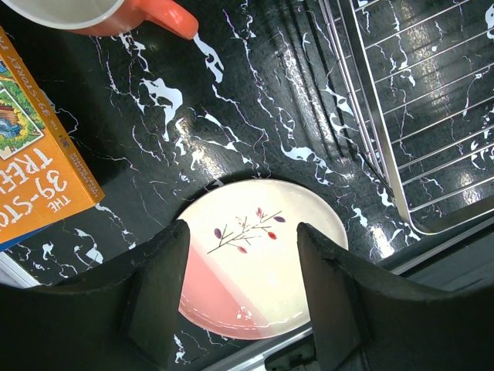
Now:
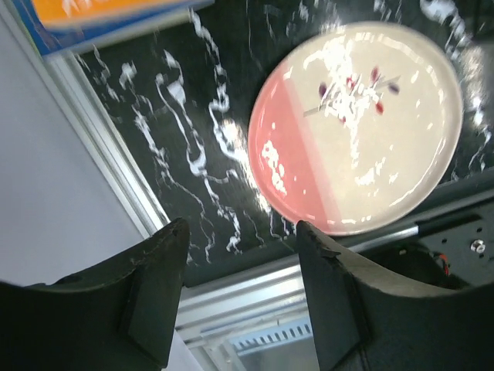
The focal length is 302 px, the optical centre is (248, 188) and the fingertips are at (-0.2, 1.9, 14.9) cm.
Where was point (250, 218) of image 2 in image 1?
[189, 335]
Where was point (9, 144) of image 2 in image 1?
out of view
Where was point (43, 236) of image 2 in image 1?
out of view
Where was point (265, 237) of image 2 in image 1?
[208, 346]
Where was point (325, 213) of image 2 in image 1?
[251, 321]
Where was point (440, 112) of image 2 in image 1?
[326, 227]
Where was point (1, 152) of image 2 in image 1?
out of view
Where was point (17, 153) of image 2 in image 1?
out of view
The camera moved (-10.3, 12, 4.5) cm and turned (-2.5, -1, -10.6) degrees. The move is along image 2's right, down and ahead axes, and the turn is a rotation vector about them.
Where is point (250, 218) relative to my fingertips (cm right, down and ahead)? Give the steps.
Match in image 1: (189, 335)
Lens distortion: small
Corrected for the turn = (189, 335) rotated by (2.5, 1, 10.6) degrees = (171, 306)
Parallax in y = 306 − 218 = 88 px
Pixels from centre = 306 − 188 = 118 px
Depth = (focal length × move down − pixels from centre × move ahead) / parallax = (302 × 12 − 118 × 4.5) / 88 = (3624 − 531) / 88 = 3093 / 88 = 35.1 cm
Right of the camera = (x − centre x) × depth / focal length = (250 − 248) × 35.1 / 302 = 0.2 cm
Down from the camera = (y − centre y) × depth / focal length = (218 − 188) × 35.1 / 302 = 3.5 cm
From the fingertips = (right, down, depth) − fingertips = (0.2, 3.5, 35.1) − (-0.2, 1.9, 14.9) = (0.4, 1.6, 20.2) cm
Between the fingers? no
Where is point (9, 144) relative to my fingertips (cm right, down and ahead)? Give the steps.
Match in image 1: out of view, so can't triangulate
Depth by eye ≈ 23.8 cm
Right of the camera ≈ -19.1 cm
Down from the camera ≈ -3.5 cm
From the fingertips = (right, down, depth) − fingertips = (-19.1, -3.5, 23.8) − (-0.2, 1.9, 14.9) = (-18.9, -5.4, 8.9) cm
Between the fingers? no
